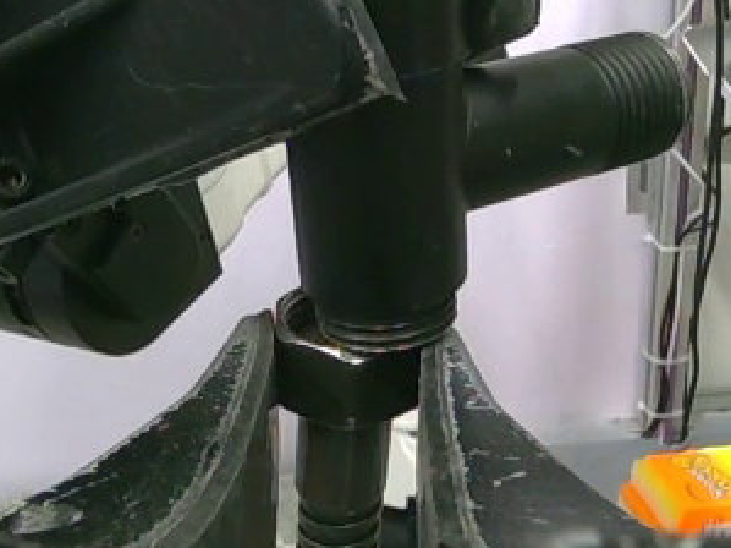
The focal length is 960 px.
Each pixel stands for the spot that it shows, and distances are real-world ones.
### Work out how far the point at (x=201, y=130) is from the point at (x=42, y=33). Round it. Say it as you would aloud.
Three centimetres

### Work out how far the point at (x=206, y=346) is from the point at (x=700, y=148). Round it. Say it as you would aloud.
Forty-six centimetres

### Work out how far the point at (x=321, y=174) is from the point at (x=33, y=118). Round it. Say it as you would aloud.
Six centimetres

### Of the point at (x=201, y=130) and the point at (x=33, y=118), which sits deeper in the scene?
The point at (x=33, y=118)

### How far from the camera would you say the point at (x=700, y=148) is? Round it. Say it as you would aloud.
Seventy-seven centimetres

